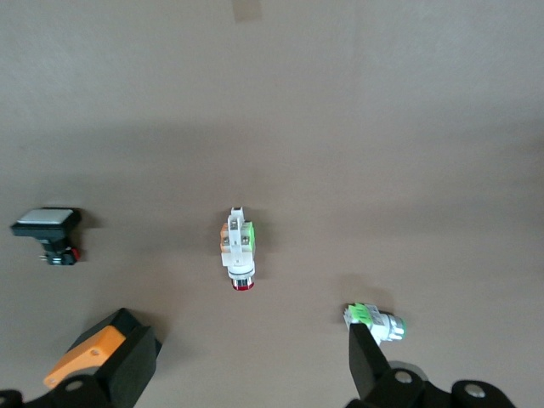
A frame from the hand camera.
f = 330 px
If every pixel's x is replaced by image width minus x, does the red button seen at (240,248) then sit to the right or left of the green-tipped switch?
a. right b. left
-> a. right
Sliding a ruler held flat across the picture from its top edge downward, which of the red button seen at (240,248) or the green-tipped switch does the ruler reach first?
a. the green-tipped switch b. the red button
-> b. the red button
Which direction, right or left, must x grow across the image so that the red button seen at (240,248) gets a smaller x than the green-tipped switch?
a. right b. left
-> a. right
